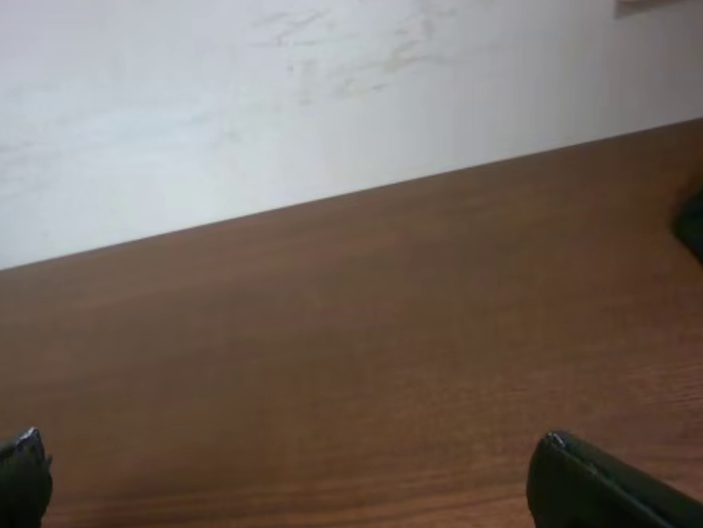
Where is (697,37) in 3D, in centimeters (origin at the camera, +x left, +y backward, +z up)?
(-37.0, -60.3, 24.4)

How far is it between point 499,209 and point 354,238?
0.478 ft

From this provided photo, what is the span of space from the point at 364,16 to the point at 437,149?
6.72 inches

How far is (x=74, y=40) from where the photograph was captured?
514mm

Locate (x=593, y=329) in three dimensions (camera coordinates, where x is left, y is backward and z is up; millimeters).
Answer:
(-160, -366, -44)

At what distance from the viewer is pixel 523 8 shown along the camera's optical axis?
0.56 m

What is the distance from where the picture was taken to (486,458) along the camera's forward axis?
29.1cm

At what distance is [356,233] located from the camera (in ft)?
1.78

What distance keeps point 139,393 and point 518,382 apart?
271 mm

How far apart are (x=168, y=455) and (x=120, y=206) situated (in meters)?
0.38

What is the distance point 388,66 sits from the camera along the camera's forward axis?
0.57 m

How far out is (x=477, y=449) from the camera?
0.30m

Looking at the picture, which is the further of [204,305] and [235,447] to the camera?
[204,305]

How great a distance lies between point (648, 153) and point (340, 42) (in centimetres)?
34.8

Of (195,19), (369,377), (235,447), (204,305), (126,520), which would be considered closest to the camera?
(126,520)

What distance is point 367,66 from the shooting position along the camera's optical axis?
1.866 ft

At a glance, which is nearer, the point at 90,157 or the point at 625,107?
the point at 90,157

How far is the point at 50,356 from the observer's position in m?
0.44

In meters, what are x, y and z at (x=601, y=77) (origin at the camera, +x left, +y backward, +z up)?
(-0.275, -0.608, 0.207)

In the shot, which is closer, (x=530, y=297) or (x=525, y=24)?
(x=530, y=297)

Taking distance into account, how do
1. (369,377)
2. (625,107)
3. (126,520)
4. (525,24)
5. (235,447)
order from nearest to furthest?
(126,520) < (235,447) < (369,377) < (525,24) < (625,107)

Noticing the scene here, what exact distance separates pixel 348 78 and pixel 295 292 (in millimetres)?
257

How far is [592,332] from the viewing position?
1.198 feet
